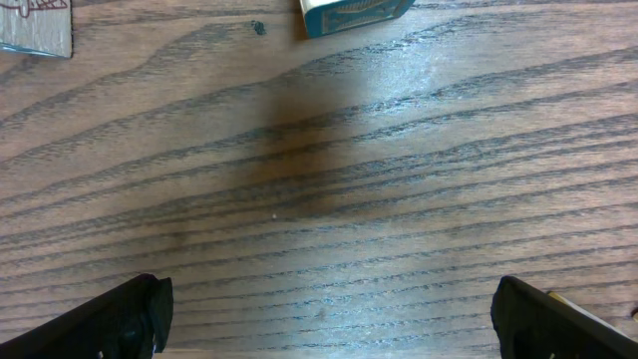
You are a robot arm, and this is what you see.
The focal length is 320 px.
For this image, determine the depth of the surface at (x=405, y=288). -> ~12.0 centimetres
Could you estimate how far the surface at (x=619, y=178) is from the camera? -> ~11.0 centimetres
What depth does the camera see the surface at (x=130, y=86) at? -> ~10.8 centimetres
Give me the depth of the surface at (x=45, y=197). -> ~11.6 centimetres
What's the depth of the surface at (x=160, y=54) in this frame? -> ~10.6 centimetres
